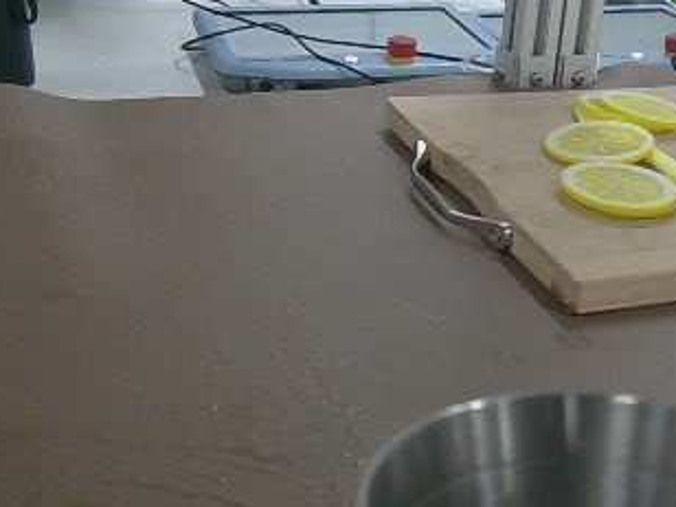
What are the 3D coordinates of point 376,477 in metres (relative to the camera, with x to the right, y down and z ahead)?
(0.006, 0.037, 0.168)

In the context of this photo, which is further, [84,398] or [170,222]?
[170,222]

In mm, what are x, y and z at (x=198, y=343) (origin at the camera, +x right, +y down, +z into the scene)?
(-52, 34, 395)

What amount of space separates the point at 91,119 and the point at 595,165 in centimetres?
28.7

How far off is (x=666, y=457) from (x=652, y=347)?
0.763ft

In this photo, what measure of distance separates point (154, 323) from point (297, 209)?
121 millimetres

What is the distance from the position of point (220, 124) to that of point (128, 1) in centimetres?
73.1

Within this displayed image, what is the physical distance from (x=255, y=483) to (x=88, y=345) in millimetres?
102

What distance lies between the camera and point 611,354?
394 millimetres

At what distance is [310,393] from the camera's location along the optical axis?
36.7 cm

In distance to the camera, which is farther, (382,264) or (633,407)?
(382,264)

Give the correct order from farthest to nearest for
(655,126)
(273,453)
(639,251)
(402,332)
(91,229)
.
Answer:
(655,126) → (91,229) → (639,251) → (402,332) → (273,453)

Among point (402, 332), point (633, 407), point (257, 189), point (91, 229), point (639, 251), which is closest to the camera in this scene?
point (633, 407)

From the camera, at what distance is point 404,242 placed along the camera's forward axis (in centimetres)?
47.7

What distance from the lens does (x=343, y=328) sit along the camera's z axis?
408mm

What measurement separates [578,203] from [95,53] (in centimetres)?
72.0

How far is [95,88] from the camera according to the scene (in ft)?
3.218

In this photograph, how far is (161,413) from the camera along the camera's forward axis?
355 millimetres

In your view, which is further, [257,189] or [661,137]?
[661,137]

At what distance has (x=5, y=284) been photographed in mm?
433

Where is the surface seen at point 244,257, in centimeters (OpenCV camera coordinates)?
(-4.0, 0.2, 45.9)

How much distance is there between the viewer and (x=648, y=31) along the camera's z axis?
1160 millimetres

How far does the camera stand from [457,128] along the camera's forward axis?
22.34 inches
